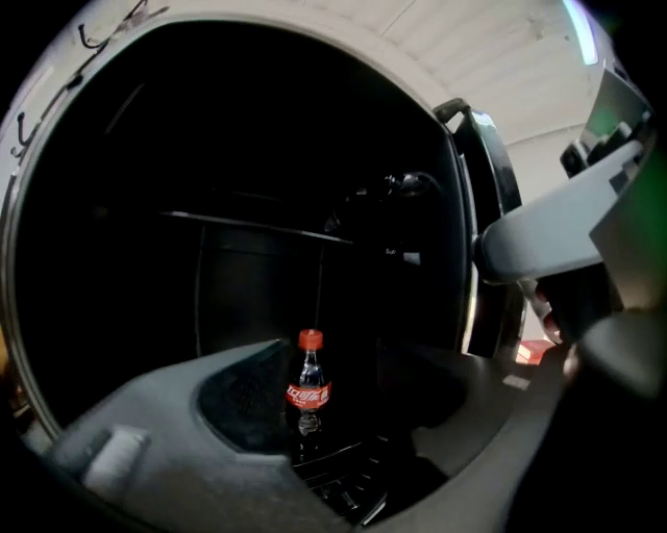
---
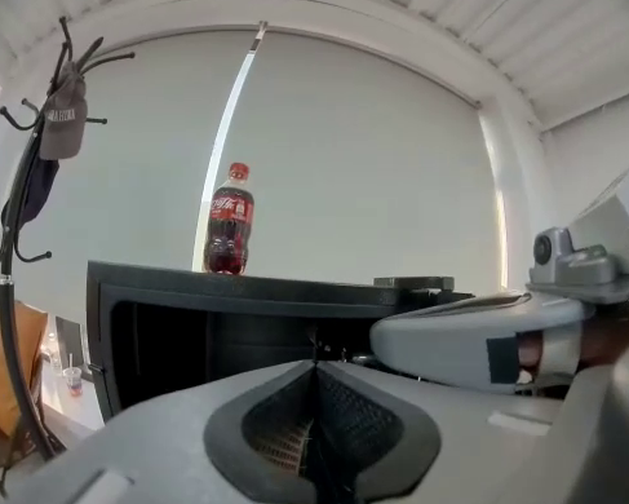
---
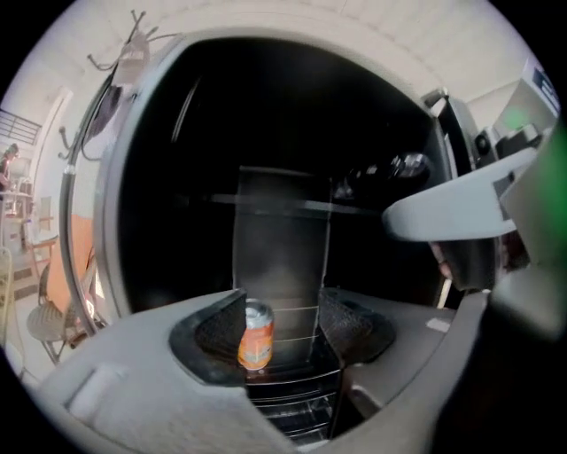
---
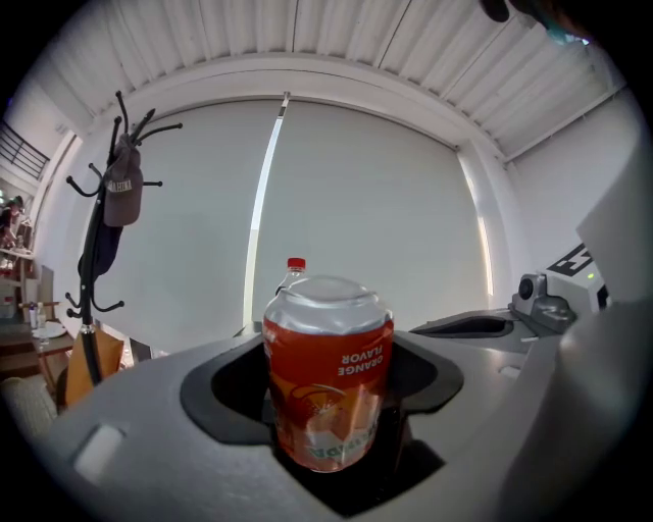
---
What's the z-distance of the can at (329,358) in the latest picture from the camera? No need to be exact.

Roughly 50 millimeters.

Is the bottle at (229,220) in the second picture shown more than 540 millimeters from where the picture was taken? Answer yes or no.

No.

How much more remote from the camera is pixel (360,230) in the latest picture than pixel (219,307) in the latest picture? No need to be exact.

Roughly 178 millimeters.

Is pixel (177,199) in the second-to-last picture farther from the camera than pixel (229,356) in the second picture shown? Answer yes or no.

No.

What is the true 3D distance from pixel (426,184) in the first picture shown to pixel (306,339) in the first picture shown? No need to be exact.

Roughly 231 millimeters.

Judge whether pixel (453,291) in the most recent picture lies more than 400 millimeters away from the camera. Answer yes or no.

Yes.

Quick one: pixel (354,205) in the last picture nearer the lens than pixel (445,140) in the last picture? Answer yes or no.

Yes.

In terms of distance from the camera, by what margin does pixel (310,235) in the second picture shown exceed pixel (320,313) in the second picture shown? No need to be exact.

Roughly 592 millimeters.

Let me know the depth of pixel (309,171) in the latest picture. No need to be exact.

Roughly 801 millimeters.

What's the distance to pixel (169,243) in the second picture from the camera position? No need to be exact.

Roughly 658 millimeters.

